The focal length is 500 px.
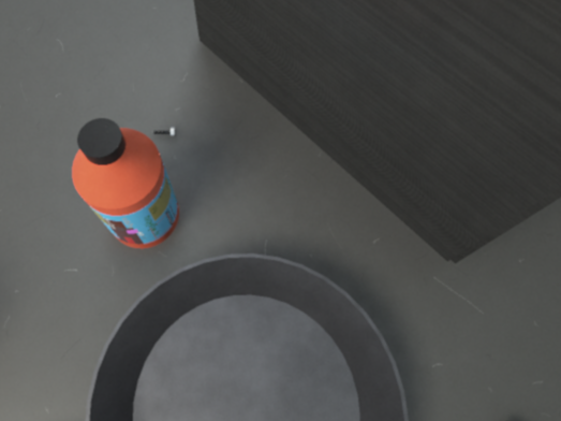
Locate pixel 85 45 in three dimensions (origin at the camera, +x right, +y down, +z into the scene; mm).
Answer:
(-219, -185, 535)

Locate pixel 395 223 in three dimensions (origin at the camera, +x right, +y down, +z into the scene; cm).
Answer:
(10.7, 1.2, 48.6)

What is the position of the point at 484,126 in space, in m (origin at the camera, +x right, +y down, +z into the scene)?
(0.124, -0.052, 0.317)

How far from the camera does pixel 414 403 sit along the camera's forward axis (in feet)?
1.42

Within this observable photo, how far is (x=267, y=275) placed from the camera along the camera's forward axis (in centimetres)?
43.3

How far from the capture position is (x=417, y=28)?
299mm

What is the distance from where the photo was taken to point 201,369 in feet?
1.40

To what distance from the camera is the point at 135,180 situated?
35.5 cm

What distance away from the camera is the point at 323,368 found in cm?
43.4

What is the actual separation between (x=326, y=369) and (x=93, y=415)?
0.621 ft

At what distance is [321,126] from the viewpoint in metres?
0.47

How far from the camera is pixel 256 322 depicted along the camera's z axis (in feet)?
1.45

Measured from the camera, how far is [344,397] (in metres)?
0.43
